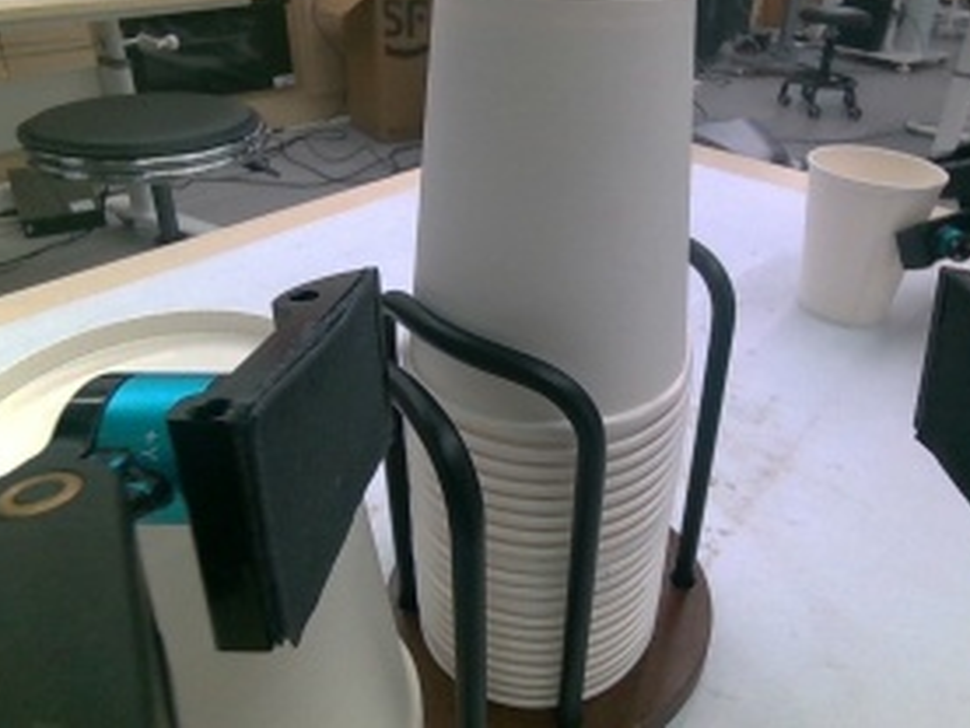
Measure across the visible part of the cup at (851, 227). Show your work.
Real span ≈ 10.8 cm
Opposite edges: (814, 313), (883, 153)
Span in the image = √((883 − 814)² + (313 − 153)²) = 174 px
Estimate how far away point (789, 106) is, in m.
3.603
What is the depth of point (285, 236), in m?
0.510
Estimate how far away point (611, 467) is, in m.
0.174
